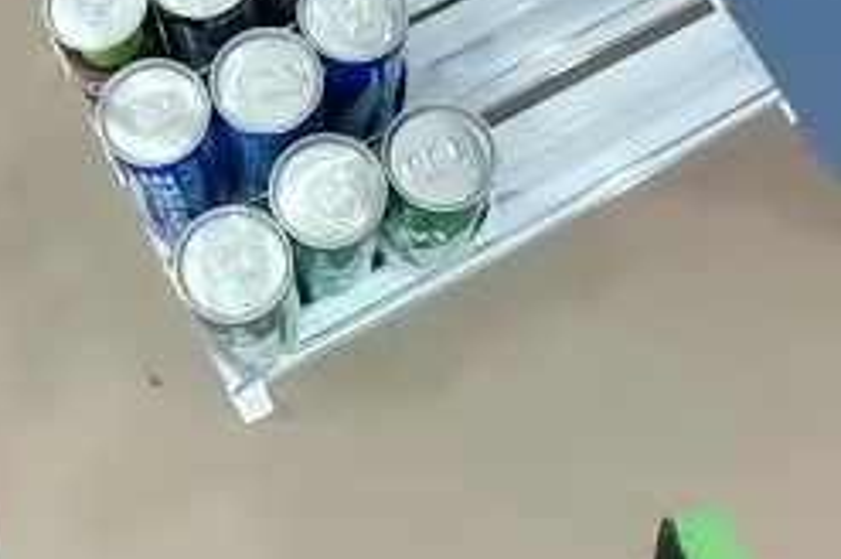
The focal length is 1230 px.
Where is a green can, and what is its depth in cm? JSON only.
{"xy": [440, 148], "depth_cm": 54.2}
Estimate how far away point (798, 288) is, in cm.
65.9
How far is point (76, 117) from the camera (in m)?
0.70
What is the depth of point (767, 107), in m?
0.69
